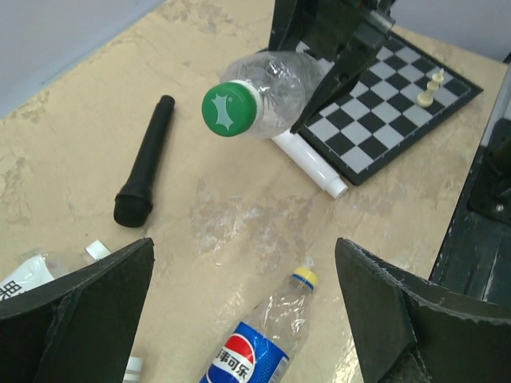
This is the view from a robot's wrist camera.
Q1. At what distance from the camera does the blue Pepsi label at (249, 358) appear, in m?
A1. 0.305

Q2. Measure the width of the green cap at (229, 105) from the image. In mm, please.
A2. 30

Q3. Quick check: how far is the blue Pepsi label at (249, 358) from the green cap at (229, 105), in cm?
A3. 25.1

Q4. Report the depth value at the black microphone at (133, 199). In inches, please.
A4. 15.7

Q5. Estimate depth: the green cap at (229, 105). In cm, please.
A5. 16.8

